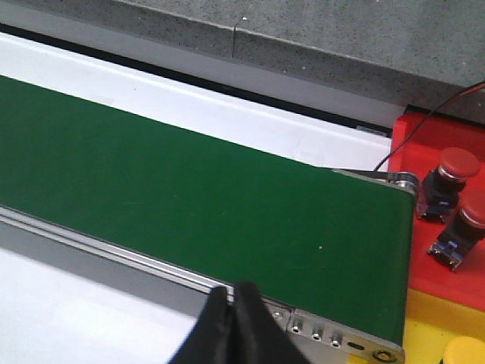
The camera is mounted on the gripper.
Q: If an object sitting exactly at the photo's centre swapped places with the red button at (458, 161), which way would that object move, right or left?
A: right
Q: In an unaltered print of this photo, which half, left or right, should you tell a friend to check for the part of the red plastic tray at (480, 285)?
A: right
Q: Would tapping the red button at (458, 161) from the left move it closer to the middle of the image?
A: no
